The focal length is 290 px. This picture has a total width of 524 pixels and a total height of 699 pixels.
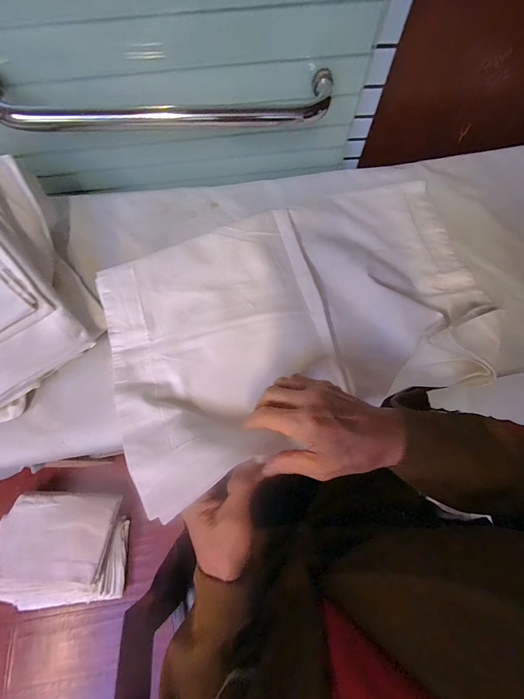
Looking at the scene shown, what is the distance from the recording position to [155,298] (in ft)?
1.227

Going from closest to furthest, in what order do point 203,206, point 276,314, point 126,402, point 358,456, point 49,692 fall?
point 358,456 → point 126,402 → point 276,314 → point 203,206 → point 49,692

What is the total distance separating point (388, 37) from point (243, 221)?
287 mm

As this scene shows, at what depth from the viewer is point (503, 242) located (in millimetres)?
466

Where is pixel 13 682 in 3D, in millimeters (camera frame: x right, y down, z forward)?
(-621, 831, 731)

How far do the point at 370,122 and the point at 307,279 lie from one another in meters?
0.306

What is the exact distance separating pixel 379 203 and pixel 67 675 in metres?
1.306

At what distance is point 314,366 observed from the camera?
1.232ft

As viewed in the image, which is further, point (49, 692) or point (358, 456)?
point (49, 692)

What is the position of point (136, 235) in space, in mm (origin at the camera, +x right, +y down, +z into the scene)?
(-183, -167, 427)

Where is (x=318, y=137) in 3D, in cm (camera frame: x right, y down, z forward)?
(9.3, -34.8, 48.1)

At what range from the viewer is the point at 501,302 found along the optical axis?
411 mm

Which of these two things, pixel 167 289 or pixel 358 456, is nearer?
pixel 358 456

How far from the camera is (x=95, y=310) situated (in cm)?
37.0

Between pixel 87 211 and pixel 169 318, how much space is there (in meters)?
0.226

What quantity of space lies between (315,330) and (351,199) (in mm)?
246

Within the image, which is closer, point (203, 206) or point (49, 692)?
point (203, 206)

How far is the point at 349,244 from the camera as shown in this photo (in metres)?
0.437

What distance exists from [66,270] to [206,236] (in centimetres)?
19.1

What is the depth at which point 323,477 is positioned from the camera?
25.3cm

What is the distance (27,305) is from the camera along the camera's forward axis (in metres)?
0.310

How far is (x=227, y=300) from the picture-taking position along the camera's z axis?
39.0 cm

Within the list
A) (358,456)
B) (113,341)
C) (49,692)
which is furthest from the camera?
(49,692)
